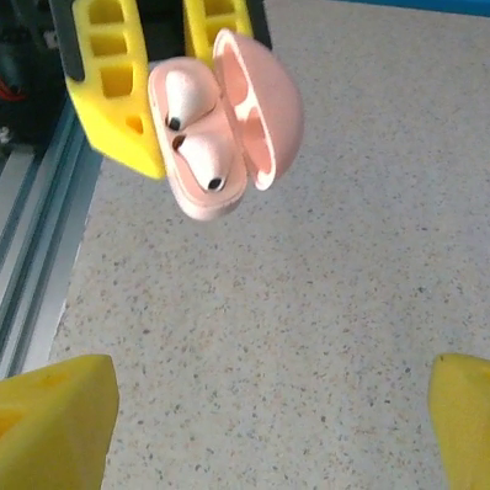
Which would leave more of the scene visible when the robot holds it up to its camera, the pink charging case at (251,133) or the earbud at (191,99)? the earbud
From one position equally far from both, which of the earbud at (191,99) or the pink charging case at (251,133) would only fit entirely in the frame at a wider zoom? the pink charging case
